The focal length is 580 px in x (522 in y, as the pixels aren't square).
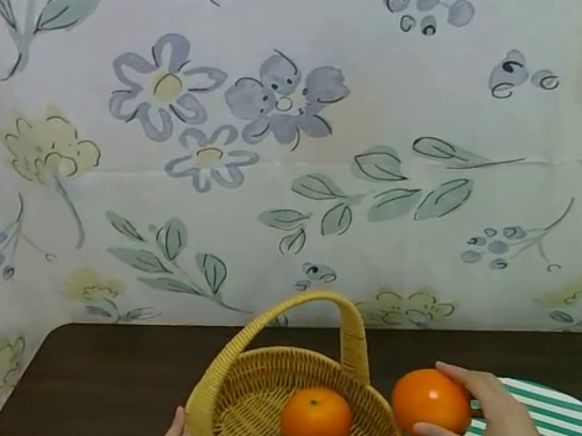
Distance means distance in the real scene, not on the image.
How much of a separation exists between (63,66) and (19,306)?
1.285 feet

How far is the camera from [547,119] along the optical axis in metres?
0.545

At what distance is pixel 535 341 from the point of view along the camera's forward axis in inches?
32.80

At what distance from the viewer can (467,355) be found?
32.87 inches

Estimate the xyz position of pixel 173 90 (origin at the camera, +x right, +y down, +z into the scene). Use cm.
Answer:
(-11.1, -13.4, 54.6)

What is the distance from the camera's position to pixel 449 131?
0.560 metres

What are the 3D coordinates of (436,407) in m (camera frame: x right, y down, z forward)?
(0.138, 0.199, 0.552)

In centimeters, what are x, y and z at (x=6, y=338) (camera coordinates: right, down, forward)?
(-35.6, 16.8, 73.1)

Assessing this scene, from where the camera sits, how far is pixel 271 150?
0.597 meters

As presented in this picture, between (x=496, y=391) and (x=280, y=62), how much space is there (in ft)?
1.272

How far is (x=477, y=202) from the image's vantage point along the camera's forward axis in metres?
0.620

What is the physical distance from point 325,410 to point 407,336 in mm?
312

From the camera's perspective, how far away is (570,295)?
2.342 feet

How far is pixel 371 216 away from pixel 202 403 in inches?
11.33

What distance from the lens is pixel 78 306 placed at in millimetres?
820

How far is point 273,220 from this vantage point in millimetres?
668
